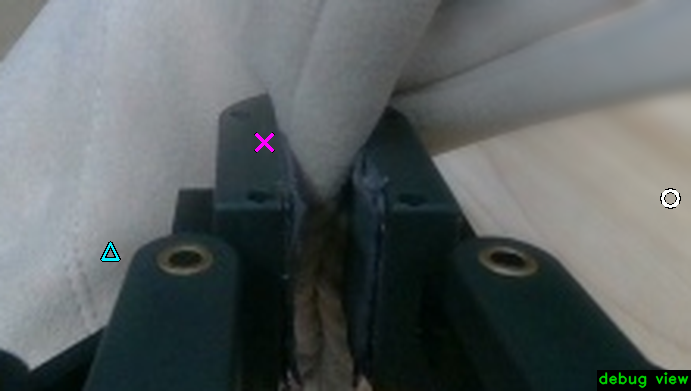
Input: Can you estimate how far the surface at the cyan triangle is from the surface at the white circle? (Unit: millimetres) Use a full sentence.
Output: The surface at the cyan triangle lies at a distance from the surface at the white circle of about 191 millimetres.
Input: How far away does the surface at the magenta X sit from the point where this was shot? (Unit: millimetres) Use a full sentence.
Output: From the lens, the surface at the magenta X is about 90 millimetres away.
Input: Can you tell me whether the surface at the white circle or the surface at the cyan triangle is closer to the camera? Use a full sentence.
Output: Depth-wise, of the surface at the white circle and the surface at the cyan triangle, the nearer is the surface at the cyan triangle.
